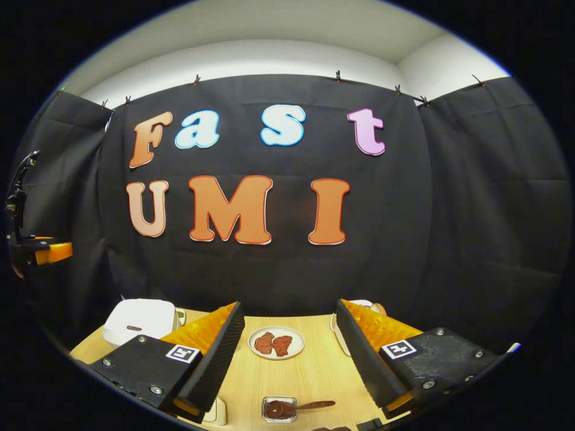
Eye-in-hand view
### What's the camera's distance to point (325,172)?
Around 767 millimeters.

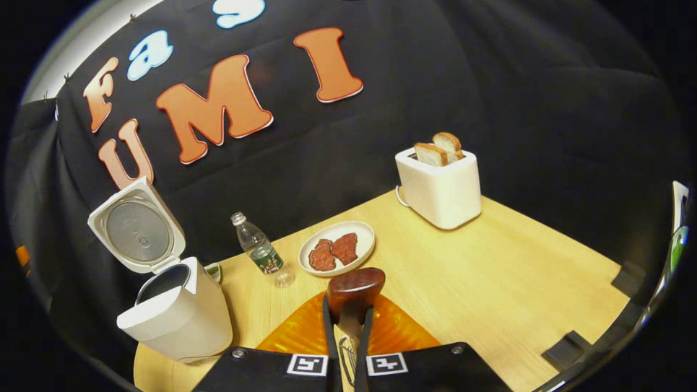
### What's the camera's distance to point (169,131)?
Around 572 millimeters.

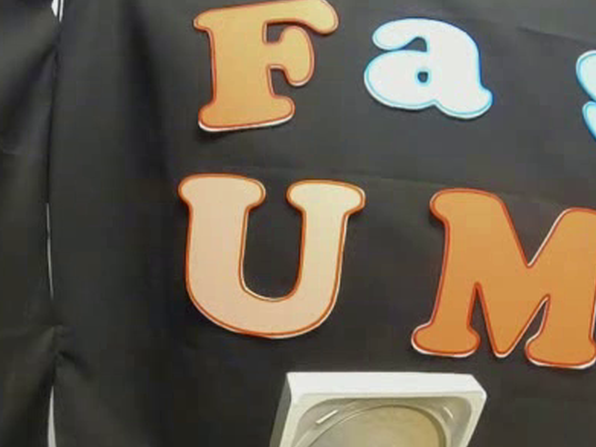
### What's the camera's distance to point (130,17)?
Around 931 millimeters.

